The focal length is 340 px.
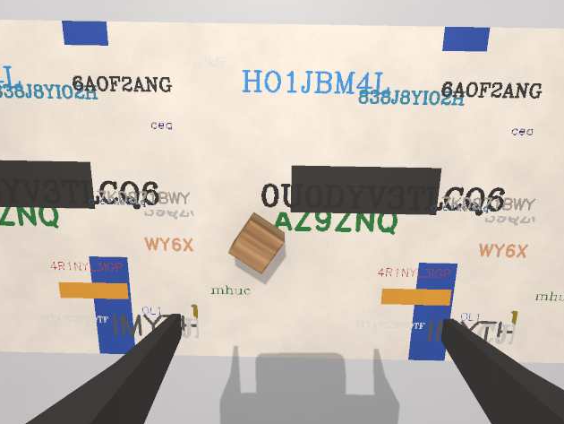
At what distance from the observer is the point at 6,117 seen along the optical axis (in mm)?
229

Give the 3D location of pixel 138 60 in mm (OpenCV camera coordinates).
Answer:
(-92, -97, 220)

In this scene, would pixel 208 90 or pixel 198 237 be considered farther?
pixel 198 237

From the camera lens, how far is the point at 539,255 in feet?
0.804

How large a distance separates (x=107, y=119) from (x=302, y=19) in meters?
0.142

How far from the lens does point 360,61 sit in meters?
0.218

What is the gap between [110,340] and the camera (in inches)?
10.43

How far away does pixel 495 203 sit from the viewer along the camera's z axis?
23.7 centimetres

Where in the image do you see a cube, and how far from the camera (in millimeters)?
(257, 243), 218 millimeters

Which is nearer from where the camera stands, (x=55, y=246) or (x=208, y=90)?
(x=208, y=90)

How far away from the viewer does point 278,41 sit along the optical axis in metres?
0.217

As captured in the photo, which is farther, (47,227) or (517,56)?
(47,227)

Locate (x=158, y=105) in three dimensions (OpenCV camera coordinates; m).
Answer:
(-0.081, -0.070, 0.226)

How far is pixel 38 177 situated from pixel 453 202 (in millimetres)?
288

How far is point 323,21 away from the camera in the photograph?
0.214 m

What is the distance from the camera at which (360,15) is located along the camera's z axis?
0.698ft

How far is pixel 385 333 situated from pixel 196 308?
0.145 m

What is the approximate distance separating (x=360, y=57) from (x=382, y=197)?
93mm
